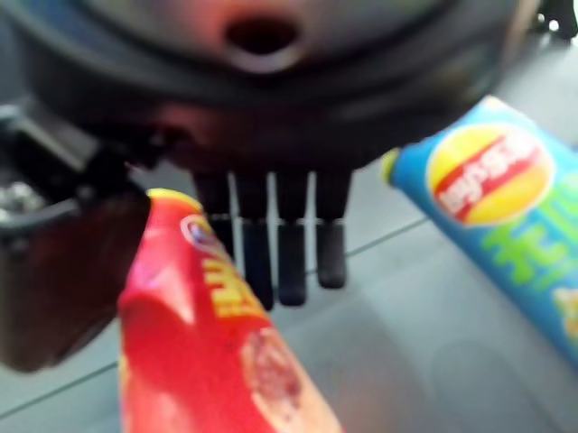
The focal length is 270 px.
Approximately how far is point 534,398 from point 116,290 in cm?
27.2

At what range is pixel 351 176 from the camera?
0.350ft

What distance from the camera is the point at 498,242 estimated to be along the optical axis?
0.13m

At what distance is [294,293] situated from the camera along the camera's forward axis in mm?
119

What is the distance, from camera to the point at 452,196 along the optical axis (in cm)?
14.1

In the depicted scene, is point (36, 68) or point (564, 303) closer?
point (36, 68)

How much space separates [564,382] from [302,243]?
0.772 feet

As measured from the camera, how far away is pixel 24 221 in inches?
1.94

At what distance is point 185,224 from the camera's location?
3.89 inches

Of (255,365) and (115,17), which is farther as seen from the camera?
(255,365)

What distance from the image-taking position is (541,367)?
0.20 metres

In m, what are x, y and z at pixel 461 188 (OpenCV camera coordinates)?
(0.088, -0.019, 0.137)

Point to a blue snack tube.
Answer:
(507, 225)

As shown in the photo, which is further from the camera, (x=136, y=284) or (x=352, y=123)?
(x=136, y=284)

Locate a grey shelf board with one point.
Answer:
(406, 353)

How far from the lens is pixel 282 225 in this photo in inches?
4.88

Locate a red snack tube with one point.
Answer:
(208,362)

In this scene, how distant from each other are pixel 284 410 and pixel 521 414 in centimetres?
21.8

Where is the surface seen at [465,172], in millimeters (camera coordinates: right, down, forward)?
(89, -27, 136)

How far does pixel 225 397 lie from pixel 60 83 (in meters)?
0.07
